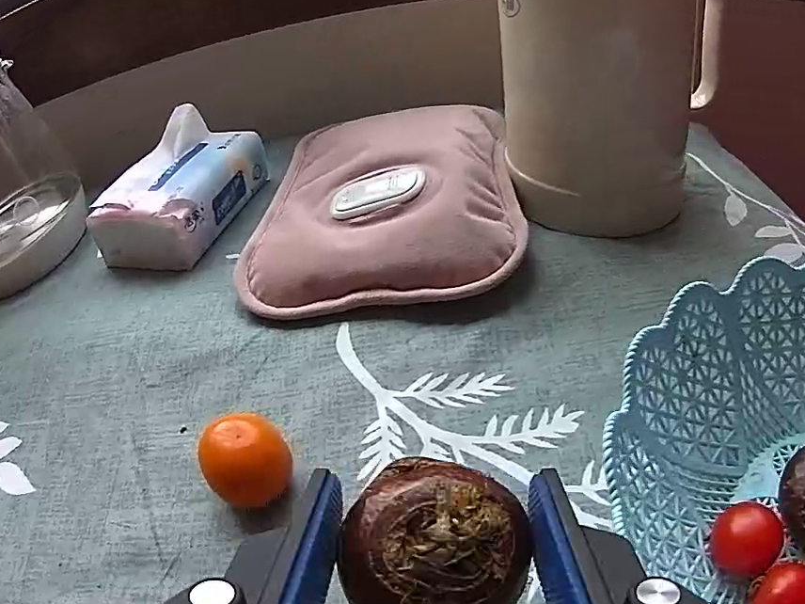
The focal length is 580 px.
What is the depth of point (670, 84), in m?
0.294
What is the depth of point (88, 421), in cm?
27.5
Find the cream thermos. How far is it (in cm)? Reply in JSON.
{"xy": [592, 55], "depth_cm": 28.2}
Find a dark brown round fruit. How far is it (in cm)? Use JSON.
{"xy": [434, 572], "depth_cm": 10.1}
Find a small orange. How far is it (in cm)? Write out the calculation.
Pixel: (244, 473)
Opposite edges: (220, 416), (270, 505)
Apparent span = √((270 - 220)² + (505 - 416)²) = 102 px
Actual span ≈ 4.1 cm
Distance = focal length · actual span / apparent span = 580 · 4.1 / 102 = 23.3 cm
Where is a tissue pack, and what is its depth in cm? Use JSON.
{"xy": [179, 200], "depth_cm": 35.9}
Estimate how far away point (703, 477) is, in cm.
20.5
